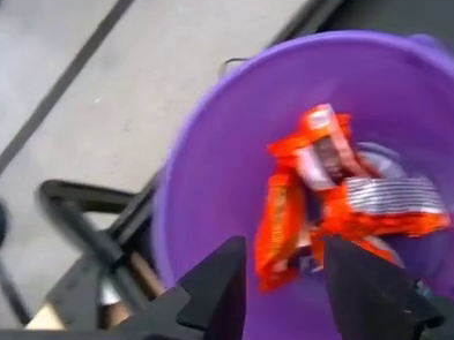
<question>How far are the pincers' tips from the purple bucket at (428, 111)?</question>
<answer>10.7 cm</answer>
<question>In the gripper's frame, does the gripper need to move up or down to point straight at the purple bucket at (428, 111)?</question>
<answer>up</answer>
